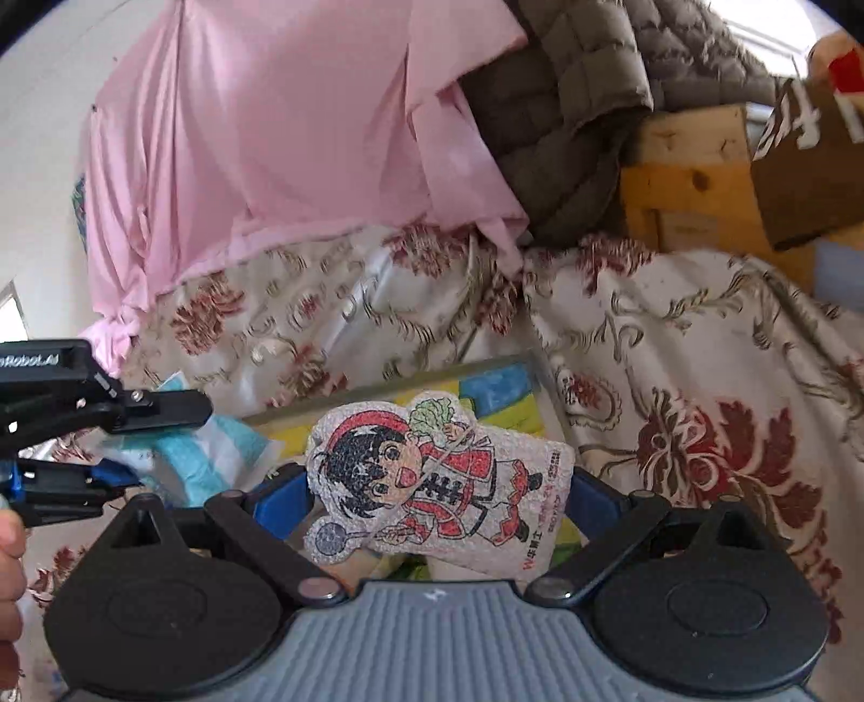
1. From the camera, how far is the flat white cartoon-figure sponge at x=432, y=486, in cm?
roughly 11.7 cm
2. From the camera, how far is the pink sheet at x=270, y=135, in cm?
roughly 75.9 cm
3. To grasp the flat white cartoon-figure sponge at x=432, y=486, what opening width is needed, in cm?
roughly 5.3 cm
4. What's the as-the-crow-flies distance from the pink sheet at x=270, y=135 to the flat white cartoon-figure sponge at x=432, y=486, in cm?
roughly 96.0 cm
